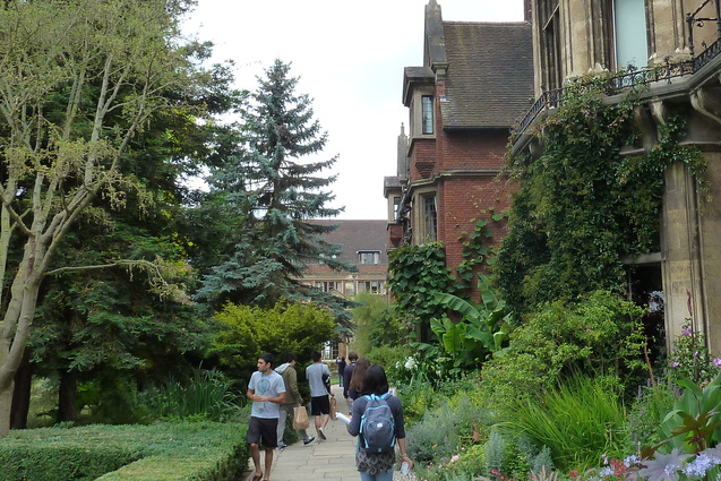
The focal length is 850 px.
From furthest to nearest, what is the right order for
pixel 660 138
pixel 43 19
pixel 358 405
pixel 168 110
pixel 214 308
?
pixel 214 308, pixel 168 110, pixel 43 19, pixel 660 138, pixel 358 405

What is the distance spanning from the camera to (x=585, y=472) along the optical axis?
24.2ft

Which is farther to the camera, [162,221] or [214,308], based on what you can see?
[214,308]

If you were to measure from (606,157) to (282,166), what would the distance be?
22069mm

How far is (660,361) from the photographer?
36.0 ft

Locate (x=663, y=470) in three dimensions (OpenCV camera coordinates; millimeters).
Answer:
(1881, 1421, 5211)

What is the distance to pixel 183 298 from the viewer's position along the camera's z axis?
14.3 m

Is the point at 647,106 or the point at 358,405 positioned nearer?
the point at 358,405

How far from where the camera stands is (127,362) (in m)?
16.3

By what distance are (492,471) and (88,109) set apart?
1208cm

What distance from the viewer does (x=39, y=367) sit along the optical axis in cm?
1723

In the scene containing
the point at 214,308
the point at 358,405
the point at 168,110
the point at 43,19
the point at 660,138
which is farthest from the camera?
the point at 214,308

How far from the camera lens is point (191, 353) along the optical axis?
829 inches

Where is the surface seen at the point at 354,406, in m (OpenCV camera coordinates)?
(-0.04, 1.59, 8.33)

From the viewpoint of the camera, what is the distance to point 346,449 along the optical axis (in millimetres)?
15908

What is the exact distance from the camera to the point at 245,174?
31439 mm

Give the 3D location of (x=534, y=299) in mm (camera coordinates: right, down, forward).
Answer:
(2586, 868, 12469)

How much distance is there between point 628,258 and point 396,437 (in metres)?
4.78

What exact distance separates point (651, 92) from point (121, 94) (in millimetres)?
11346

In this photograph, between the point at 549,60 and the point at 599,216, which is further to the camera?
the point at 549,60

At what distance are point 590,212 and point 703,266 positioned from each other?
164 cm

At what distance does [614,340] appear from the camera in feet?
35.6

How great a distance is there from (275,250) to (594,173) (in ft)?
63.6
